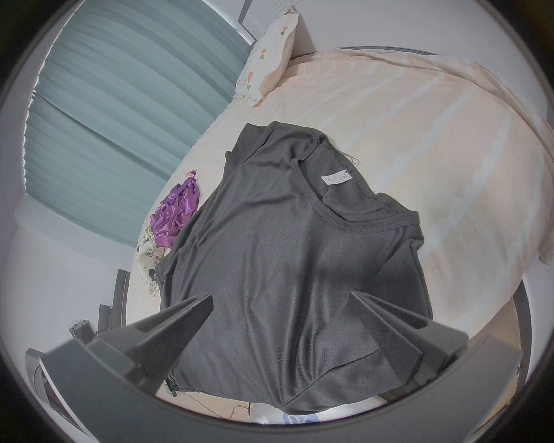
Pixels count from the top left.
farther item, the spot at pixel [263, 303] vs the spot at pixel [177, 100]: spot at pixel [177, 100]
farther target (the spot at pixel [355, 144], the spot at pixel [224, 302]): spot at pixel [224, 302]
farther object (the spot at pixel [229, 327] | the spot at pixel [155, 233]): spot at pixel [155, 233]
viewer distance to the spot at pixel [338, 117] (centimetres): 21.6
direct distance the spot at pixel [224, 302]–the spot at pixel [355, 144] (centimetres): 29.9
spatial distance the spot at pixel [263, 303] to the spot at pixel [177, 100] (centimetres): 176.7
